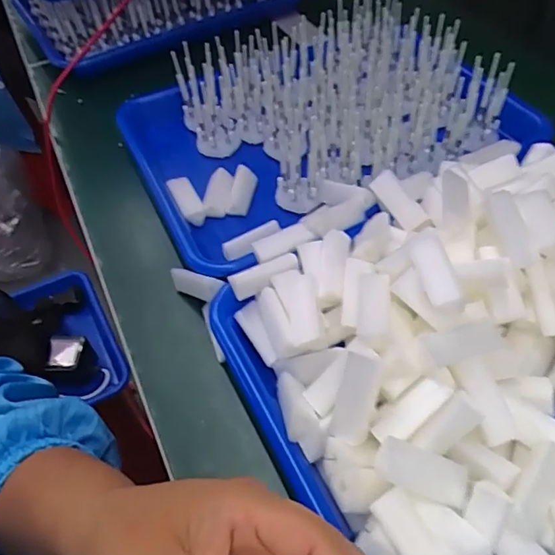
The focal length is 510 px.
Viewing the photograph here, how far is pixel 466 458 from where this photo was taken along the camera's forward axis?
0.258m

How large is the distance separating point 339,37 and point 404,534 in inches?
17.67

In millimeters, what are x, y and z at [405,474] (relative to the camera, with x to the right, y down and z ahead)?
(63, 97, 253)

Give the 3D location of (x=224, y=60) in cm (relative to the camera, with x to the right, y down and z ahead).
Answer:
(-4.9, -20.1, 47.4)

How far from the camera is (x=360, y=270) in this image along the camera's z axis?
30.7 centimetres

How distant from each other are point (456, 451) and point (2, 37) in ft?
4.084

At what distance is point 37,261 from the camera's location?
128.2 centimetres

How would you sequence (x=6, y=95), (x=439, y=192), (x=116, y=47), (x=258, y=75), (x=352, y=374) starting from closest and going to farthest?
(x=352, y=374)
(x=439, y=192)
(x=258, y=75)
(x=116, y=47)
(x=6, y=95)

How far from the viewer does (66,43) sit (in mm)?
572

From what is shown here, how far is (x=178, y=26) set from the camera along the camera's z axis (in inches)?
23.18

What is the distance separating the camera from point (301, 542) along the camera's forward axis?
0.185m

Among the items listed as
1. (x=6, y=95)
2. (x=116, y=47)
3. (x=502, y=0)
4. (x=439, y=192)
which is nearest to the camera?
(x=439, y=192)

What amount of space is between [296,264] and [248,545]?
0.181 meters

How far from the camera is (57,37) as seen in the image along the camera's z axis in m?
0.583

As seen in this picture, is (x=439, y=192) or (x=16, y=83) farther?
(x=16, y=83)

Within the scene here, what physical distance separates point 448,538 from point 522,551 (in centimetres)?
4.8

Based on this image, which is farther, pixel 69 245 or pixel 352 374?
pixel 69 245

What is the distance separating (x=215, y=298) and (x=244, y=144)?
194 millimetres

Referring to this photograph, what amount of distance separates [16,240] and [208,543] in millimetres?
1211

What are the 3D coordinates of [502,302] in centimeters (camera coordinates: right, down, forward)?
(12.8, 1.4, 28.9)

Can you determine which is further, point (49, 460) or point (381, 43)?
point (381, 43)

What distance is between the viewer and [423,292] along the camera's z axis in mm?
274

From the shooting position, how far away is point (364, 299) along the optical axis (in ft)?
0.980
